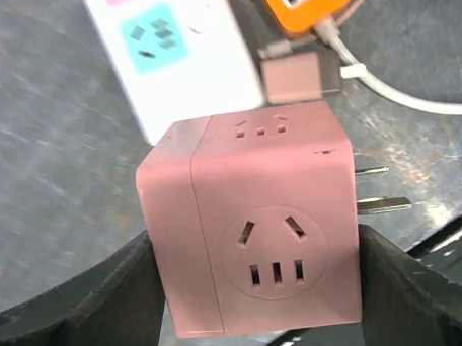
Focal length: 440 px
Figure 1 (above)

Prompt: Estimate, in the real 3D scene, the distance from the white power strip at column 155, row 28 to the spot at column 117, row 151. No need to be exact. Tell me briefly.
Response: Estimated: 0.09 m.

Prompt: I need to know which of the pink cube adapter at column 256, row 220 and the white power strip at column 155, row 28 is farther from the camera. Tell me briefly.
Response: The white power strip is further away.

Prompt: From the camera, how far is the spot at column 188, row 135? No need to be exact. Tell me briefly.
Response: 0.14 m from the camera.

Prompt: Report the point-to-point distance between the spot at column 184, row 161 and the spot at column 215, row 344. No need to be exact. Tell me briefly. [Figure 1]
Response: I get 0.24 m.

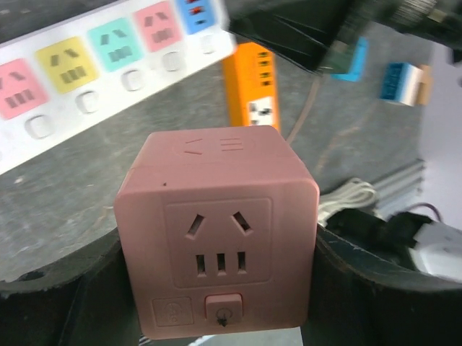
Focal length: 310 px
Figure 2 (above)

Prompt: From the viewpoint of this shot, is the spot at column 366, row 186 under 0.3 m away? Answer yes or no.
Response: no

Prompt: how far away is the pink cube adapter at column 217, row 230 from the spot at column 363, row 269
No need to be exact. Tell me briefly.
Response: I'd say 0.04 m.

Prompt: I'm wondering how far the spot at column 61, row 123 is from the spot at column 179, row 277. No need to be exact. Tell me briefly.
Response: approx 0.20 m

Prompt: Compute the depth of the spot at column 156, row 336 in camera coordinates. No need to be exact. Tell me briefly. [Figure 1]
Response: 0.13 m from the camera.

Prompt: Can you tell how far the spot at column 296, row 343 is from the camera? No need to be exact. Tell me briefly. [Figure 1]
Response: Roughly 0.32 m.

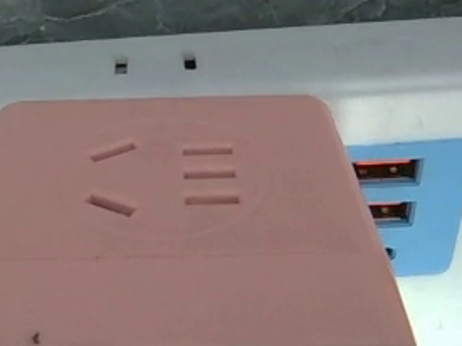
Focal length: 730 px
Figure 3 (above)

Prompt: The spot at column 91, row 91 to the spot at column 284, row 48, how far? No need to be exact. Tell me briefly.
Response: Looks like 0.04 m.

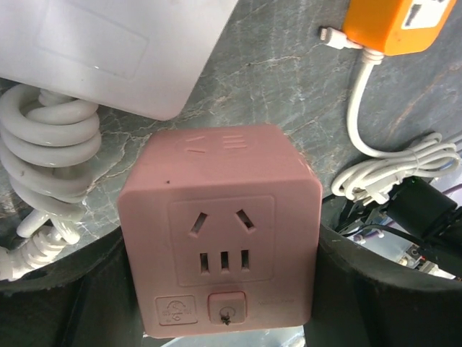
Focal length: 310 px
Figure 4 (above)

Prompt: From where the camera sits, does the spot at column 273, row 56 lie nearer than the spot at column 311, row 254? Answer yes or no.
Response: no

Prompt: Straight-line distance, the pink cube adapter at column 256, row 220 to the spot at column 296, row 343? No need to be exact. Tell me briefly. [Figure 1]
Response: Just about 0.23 m.

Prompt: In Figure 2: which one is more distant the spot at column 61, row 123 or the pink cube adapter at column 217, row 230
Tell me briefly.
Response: My answer is the spot at column 61, row 123.

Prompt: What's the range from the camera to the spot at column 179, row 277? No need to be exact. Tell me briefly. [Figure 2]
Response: That's 0.10 m.

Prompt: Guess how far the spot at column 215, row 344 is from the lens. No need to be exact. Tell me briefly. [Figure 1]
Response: Estimated at 0.32 m.

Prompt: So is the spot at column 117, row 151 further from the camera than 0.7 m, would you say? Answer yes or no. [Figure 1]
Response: no

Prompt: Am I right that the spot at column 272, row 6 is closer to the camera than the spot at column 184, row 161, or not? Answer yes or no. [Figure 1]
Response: no

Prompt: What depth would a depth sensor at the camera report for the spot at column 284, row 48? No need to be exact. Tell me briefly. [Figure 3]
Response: About 0.14 m.

